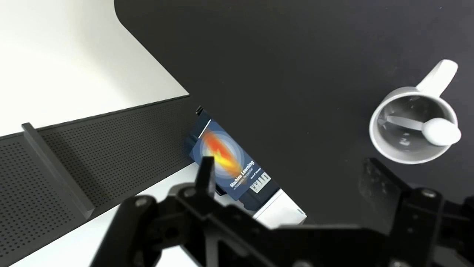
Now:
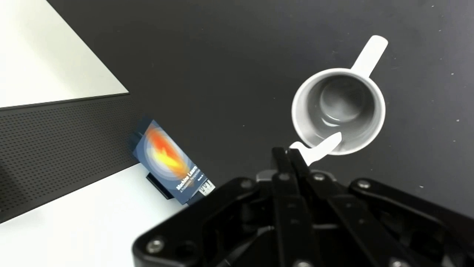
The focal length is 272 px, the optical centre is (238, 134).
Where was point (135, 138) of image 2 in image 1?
[190, 140]
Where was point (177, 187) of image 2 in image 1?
[231, 185]
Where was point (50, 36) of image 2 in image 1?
[107, 50]
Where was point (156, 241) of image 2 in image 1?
on the gripper
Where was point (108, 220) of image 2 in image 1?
hidden
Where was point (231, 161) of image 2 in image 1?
[295, 165]
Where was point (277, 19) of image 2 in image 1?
[340, 39]
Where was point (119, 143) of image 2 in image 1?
[175, 145]
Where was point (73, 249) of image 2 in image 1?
hidden
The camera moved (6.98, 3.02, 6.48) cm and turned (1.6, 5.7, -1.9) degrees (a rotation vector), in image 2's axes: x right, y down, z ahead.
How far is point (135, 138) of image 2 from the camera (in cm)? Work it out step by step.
Match in image 1: (190, 140)
Lens distortion: small
Without the rotation = (190, 140) rotated by (-1.6, -5.7, 1.9) degrees = (161, 146)
Parallax in x = 161 − 135 = 26 px
Pixels from centre = 161 − 238 = -77 px
Depth = (focal length × move right − pixels from centre × move ahead) ÷ parallax = (272 × 6.98 − (-77) × 6.48) ÷ 26 = (1898.56 − (-498.96)) ÷ 26 = 2397.52 ÷ 26 = 92.2 cm
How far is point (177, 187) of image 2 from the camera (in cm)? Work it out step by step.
Match in image 1: (231, 185)
Lens distortion: small
Without the rotation = (231, 185) rotated by (-1.6, -5.7, 1.9) degrees = (202, 193)
Parallax in x = 202 − 177 = 25 px
Pixels from centre = 202 − 238 = -36 px
Depth = (focal length × move right − pixels from centre × move ahead) ÷ parallax = (272 × 6.98 − (-36) × 6.48) ÷ 25 = (1898.56 − (-233.28)) ÷ 25 = 2131.84 ÷ 25 = 85.3 cm
